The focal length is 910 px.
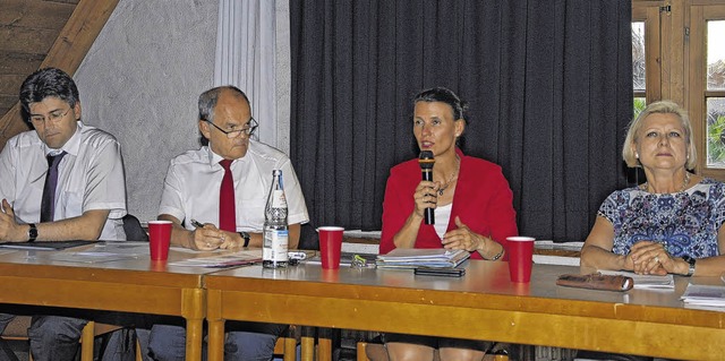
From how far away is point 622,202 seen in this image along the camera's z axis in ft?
10.6

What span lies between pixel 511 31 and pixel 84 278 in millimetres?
2405

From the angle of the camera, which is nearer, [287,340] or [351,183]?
[287,340]

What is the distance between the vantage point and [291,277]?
2545mm

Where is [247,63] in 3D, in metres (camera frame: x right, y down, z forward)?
(-0.61, -0.61, 4.81)

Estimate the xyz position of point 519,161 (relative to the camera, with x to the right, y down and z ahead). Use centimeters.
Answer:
(73, -9, 427)

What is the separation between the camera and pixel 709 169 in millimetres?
4148

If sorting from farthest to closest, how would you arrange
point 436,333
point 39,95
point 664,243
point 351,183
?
point 351,183, point 39,95, point 664,243, point 436,333

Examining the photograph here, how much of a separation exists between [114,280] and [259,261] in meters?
0.45

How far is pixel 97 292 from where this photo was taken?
8.82 feet

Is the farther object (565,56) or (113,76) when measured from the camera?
(113,76)

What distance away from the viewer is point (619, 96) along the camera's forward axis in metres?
4.08

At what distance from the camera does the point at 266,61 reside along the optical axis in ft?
15.7

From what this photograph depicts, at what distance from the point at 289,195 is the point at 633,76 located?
5.67 feet

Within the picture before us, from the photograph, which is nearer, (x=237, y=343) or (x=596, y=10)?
(x=237, y=343)

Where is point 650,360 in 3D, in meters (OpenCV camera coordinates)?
(0.90, 0.56, 2.85)

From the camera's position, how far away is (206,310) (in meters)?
2.59

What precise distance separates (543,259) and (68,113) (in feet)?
7.29

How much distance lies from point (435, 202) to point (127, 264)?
1011mm

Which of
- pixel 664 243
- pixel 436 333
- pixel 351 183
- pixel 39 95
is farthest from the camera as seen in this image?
pixel 351 183

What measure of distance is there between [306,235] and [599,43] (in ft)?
5.29

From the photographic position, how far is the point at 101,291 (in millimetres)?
2688

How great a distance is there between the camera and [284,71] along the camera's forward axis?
4855mm
